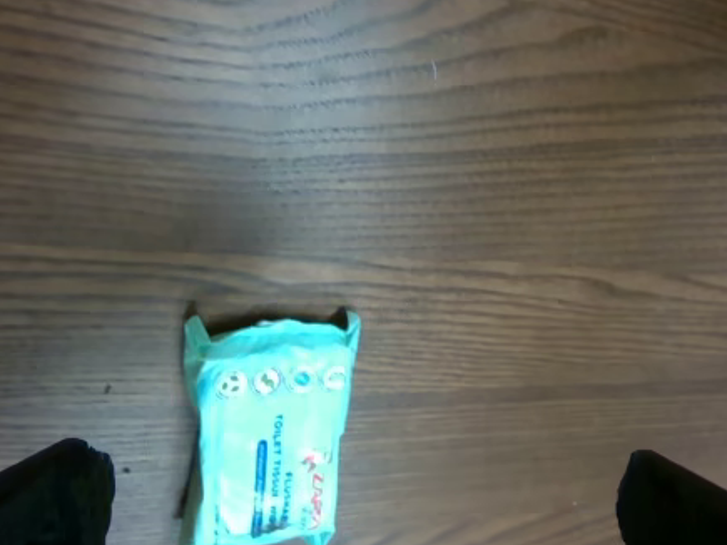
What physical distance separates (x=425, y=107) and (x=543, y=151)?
6.9cm

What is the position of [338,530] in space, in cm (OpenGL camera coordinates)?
(-1.4, -14.3, -29.7)

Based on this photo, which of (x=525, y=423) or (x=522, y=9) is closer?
(x=522, y=9)

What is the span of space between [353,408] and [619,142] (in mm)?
194

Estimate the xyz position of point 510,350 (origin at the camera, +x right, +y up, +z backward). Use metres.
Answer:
(0.081, -0.043, -0.299)

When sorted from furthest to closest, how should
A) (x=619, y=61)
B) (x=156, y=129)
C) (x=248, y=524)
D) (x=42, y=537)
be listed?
(x=619, y=61) → (x=248, y=524) → (x=156, y=129) → (x=42, y=537)

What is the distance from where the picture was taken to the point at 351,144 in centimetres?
23.4

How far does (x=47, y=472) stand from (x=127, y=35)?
0.546 feet

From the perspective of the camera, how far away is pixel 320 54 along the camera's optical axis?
0.219m

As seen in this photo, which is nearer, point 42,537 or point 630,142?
point 42,537

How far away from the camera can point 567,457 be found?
34.2 centimetres

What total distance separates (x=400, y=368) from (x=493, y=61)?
0.153 meters

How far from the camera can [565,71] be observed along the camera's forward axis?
10.19 inches

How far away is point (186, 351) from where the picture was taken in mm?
227

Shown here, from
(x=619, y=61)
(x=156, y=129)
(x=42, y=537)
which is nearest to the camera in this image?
(x=42, y=537)

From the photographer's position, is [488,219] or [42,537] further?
[488,219]

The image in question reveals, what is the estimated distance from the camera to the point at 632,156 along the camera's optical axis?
0.288m

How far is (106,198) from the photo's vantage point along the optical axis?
0.208 metres

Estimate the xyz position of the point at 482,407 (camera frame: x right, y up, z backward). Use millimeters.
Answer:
(67, -76, -305)

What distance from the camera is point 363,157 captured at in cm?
23.8

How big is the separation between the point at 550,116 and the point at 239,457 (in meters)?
0.214

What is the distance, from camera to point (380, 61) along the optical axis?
0.748 feet

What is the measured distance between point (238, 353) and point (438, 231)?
0.358 ft
